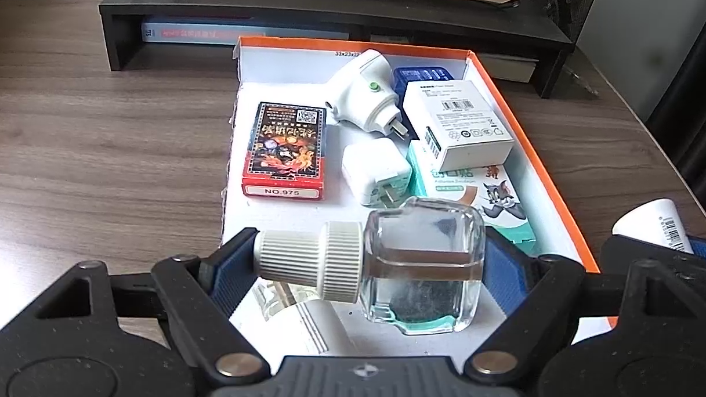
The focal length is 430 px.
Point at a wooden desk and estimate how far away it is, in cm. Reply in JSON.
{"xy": [51, 134], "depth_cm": 30.8}
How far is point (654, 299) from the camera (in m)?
0.079
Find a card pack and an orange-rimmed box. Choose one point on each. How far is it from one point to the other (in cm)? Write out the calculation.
Card pack: pixel (283, 152), depth ≈ 31.2 cm
Orange-rimmed box: pixel (540, 180), depth ≈ 30.1 cm
Difference across the image ≈ 18.9 cm
Depth difference = 31.2 - 30.1 = 1.1 cm
Straight-line distance = √(difference across the image² + depth difference²) = √(18.9² + 1.1²) = 18.9 cm
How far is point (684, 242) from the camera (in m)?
0.140
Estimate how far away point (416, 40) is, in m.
0.421
